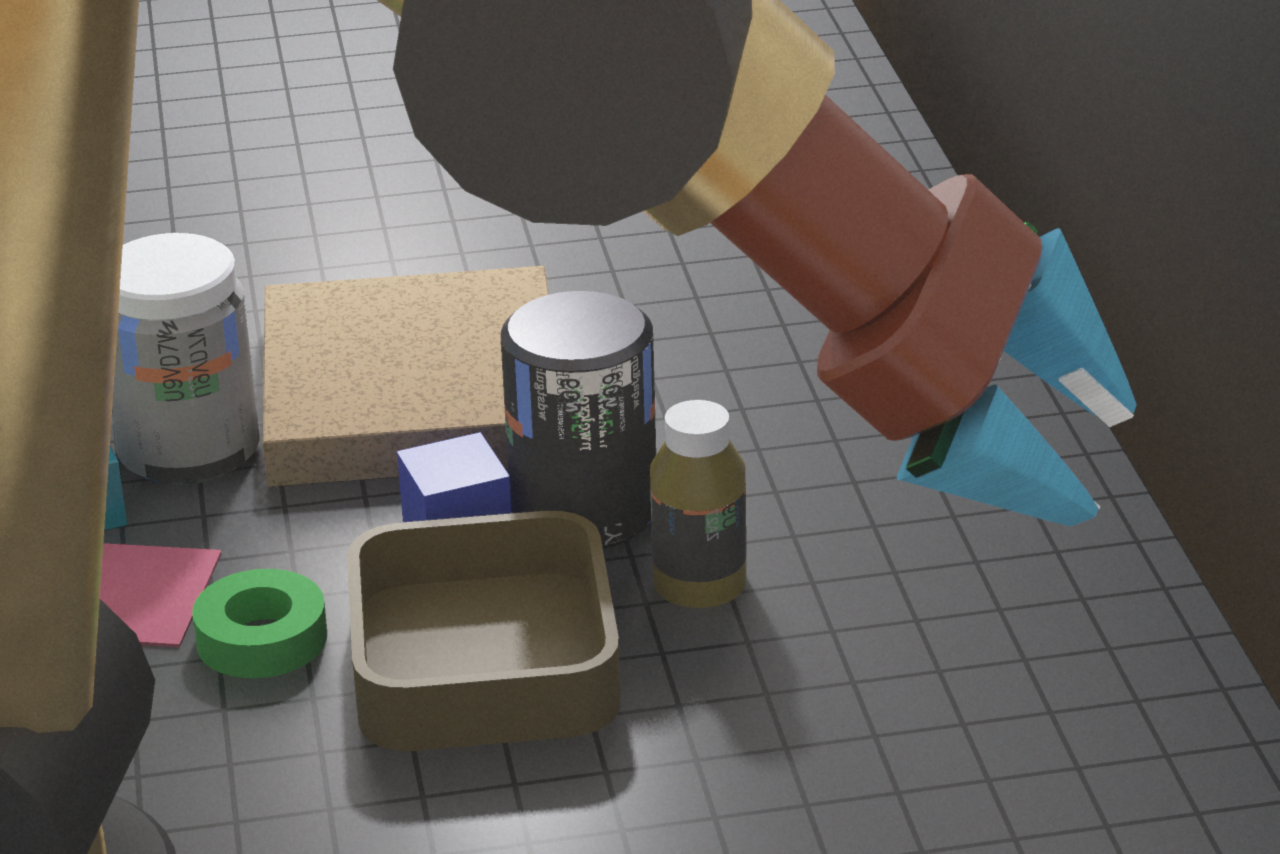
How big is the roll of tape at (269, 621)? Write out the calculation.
Real size ≈ 6.1 cm
Edge pixels: (195, 631), (325, 615)
Size in the image = √((325 - 195)² + (631 - 615)²) = 131 px
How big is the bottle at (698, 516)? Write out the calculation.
Real size ≈ 10.1 cm
Edge pixels: (698, 400), (698, 607)
Size in the image = 607 - 400 = 207 px
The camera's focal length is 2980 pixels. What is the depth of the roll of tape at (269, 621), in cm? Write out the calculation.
Depth = focal length × real size / size in the image = 2980 × 6.1 / 131 = 138.8 cm
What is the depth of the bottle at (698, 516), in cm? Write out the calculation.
Depth = focal length × real size / size in the image = 2980 × 10.1 / 207 = 145.4 cm
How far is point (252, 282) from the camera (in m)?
1.711
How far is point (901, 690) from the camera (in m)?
1.369
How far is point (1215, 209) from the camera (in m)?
1.632
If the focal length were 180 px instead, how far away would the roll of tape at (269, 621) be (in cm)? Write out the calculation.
Depth = focal length × real size / size in the image = 180 × 6.1 / 131 = 8.4 cm
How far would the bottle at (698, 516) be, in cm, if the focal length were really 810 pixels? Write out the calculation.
Depth = focal length × real size / size in the image = 810 × 10.1 / 207 = 39.5 cm
